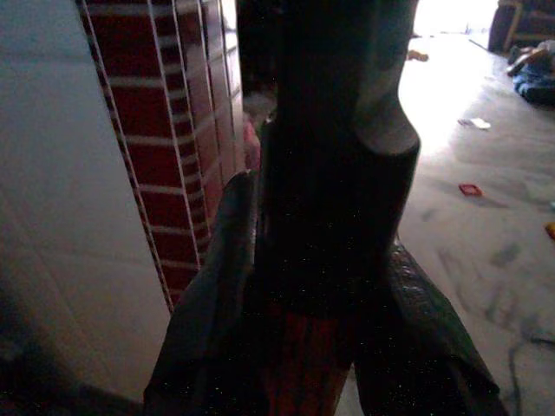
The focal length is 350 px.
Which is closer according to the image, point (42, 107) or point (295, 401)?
point (295, 401)

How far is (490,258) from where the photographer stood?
1070mm

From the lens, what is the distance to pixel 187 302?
6.1 centimetres

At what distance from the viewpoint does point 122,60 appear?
262 mm

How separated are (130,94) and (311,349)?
26.9 cm

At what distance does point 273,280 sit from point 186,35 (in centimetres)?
26.0

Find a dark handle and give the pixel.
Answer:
[335,146]

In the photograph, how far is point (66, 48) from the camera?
260mm

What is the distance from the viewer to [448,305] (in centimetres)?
6.2

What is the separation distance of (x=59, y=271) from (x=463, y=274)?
1004 millimetres

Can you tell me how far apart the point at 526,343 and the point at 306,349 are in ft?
3.40

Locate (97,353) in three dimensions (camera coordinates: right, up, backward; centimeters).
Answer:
(-29.7, -23.8, -57.1)

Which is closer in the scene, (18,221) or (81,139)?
(81,139)

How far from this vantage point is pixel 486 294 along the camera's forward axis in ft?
3.18

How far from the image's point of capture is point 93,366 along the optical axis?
60.8cm

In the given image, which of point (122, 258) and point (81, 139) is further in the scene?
point (122, 258)

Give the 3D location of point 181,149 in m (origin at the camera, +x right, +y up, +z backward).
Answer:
(-0.084, 0.049, -0.302)

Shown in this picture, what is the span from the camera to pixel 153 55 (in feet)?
0.84
